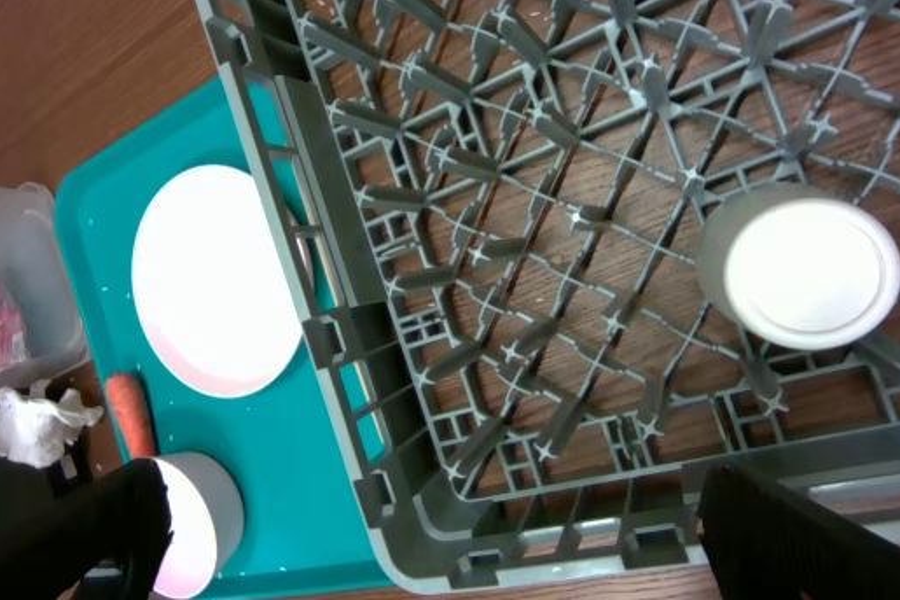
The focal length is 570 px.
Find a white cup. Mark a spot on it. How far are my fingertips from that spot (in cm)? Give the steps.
Where the fingertips would meet: pixel (433, 491), depth ≈ 9.5 cm
White cup: pixel (803, 273), depth ≈ 20.5 cm
Forward = object depth - fingertip depth = 20.5 - 9.5 = 11.0 cm
Right of the fingertips ≈ 13.5 cm
Down from the fingertips ≈ -3.8 cm
Straight-line distance = √(forward² + right² + down²) = √(11.0² + 13.5² + (-3.8)²) = 17.8 cm
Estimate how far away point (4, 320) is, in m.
0.481
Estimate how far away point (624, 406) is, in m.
0.346
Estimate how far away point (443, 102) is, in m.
0.376
